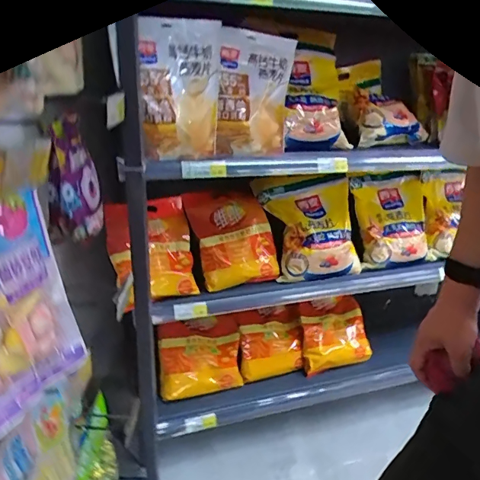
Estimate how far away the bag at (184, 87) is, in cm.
94.3
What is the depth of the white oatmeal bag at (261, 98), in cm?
104.9
